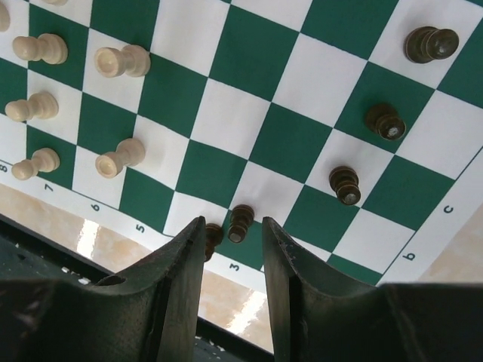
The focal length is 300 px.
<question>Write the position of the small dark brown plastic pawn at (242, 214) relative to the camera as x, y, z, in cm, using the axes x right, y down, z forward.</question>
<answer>(0.1, 1.9, 18.5)</answer>
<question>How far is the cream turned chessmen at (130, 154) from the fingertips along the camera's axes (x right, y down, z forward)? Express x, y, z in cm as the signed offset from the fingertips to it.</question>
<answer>(-6.3, -3.8, 2.9)</answer>
